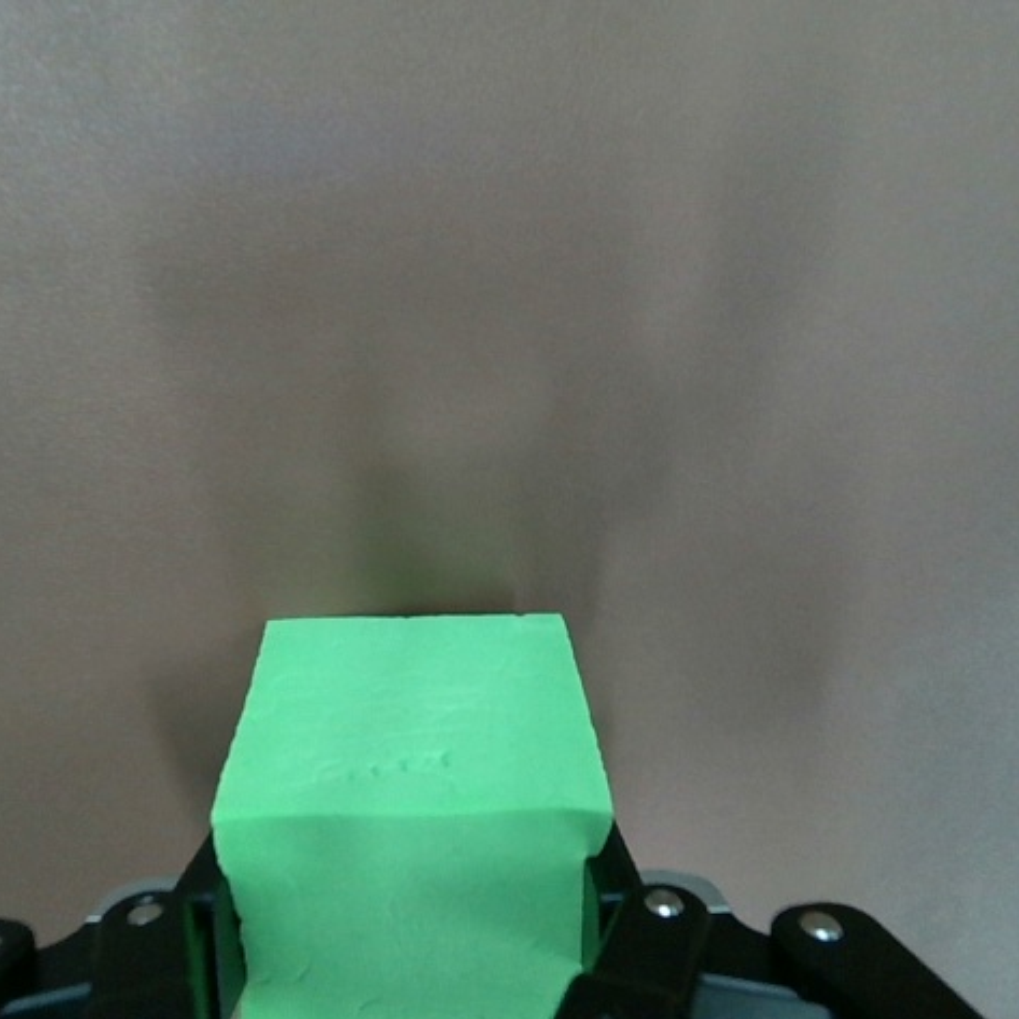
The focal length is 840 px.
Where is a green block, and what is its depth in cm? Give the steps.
Location: (410, 817)
Edge pixels: (214, 824), (610, 824)
Size in the image = 610 - 214 = 396 px
Physical size ≈ 5.5 cm
Depth = focal length × physical size / size in the image = 840 × 5.5 / 396 = 11.7 cm
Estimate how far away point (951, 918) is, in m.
0.251
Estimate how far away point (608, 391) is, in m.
0.162
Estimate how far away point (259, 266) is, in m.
0.142
